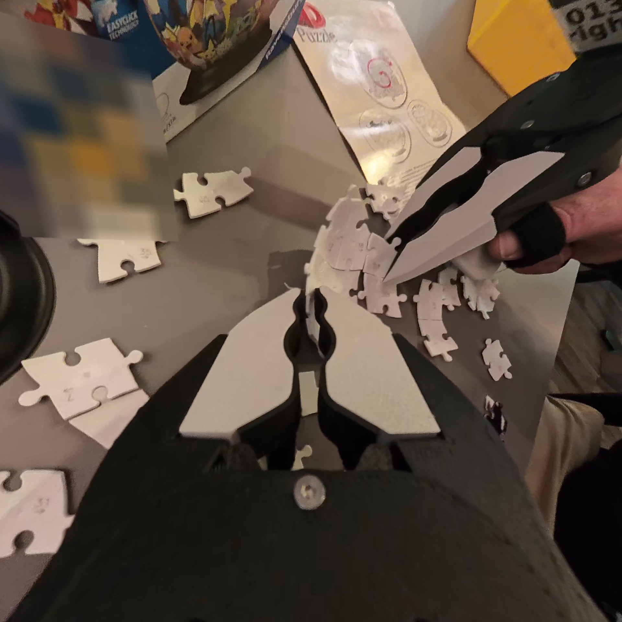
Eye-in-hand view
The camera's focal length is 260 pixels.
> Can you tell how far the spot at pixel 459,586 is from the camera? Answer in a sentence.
The photo places the spot at pixel 459,586 at a depth of 0.039 m.
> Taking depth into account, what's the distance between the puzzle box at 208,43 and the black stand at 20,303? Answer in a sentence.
distance from the puzzle box at 208,43 to the black stand at 20,303 is roughly 0.136 m
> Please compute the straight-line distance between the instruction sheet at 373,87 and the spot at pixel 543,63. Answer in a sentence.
The straight-line distance between the instruction sheet at 373,87 and the spot at pixel 543,63 is 0.233 m.
